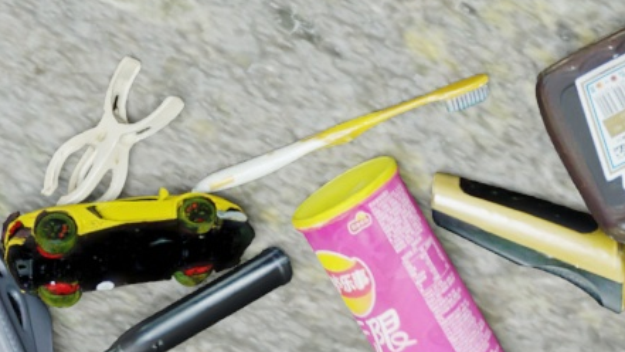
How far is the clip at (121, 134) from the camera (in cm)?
79.8
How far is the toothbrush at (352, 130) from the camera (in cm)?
79.8
